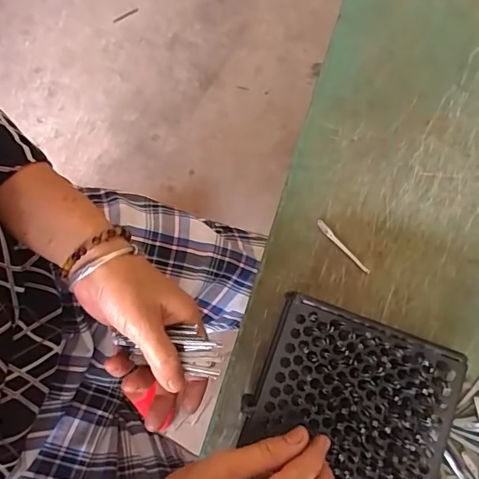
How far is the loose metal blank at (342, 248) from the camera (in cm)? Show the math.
Edges: (317, 220), (368, 274)
Actual size: about 7.1 cm
Size in the image = sqrt((368 - 317)^2 + (274 - 220)^2) = 74 px
Focal length: about 460 px
Distance from the camera = focal length * actual size / size in the image = 460 * 7.1 / 74 = 44.1 cm
